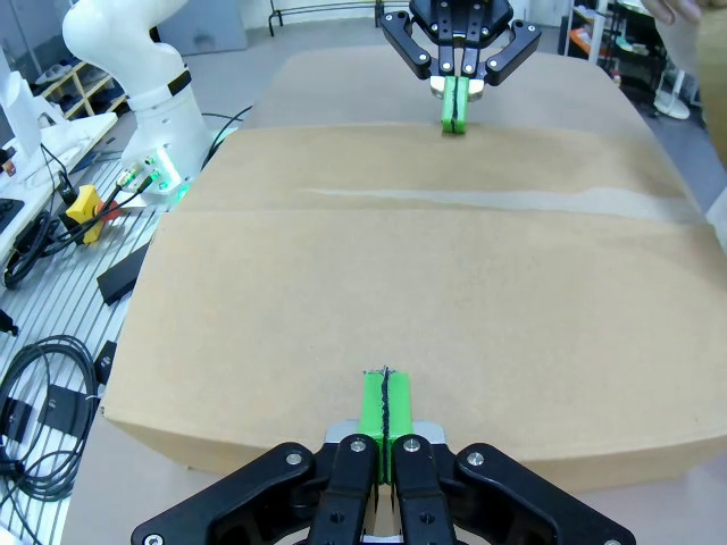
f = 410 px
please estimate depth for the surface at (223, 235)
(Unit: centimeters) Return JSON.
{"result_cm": 21.6}
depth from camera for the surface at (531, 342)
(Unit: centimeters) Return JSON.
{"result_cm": 16.4}
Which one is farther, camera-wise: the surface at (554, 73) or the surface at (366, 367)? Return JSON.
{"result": "surface at (554, 73)"}
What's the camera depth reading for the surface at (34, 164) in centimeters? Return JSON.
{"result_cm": 73.7}
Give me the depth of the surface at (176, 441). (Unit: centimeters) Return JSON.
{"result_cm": 17.3}
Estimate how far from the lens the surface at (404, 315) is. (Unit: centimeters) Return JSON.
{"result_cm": 17.7}
